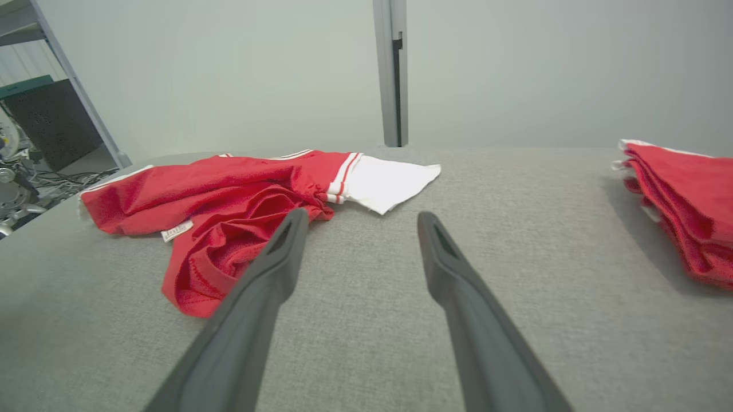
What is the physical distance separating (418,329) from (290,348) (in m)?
0.084

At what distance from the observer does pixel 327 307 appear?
20.0 cm

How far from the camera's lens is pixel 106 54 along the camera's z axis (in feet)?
2.560

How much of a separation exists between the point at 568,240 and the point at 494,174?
121mm

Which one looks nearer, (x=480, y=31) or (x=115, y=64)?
(x=480, y=31)

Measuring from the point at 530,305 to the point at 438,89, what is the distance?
57.3 centimetres

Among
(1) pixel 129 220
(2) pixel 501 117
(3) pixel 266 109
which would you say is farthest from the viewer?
(3) pixel 266 109

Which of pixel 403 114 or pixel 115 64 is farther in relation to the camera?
pixel 115 64

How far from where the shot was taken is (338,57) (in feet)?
2.156

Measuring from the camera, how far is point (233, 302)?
7.0cm

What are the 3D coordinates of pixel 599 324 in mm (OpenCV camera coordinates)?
(145, 75, 167)

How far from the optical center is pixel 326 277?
221 mm

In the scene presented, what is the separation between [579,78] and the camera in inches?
22.09

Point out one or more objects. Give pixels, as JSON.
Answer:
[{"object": "garment", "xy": [240, 201]}]

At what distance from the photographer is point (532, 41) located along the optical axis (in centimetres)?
54.9

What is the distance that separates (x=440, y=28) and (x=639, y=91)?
0.426 metres

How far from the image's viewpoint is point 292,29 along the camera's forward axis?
2.113 ft

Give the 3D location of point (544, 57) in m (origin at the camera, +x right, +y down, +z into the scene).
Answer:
(0.366, -0.298, 0.559)
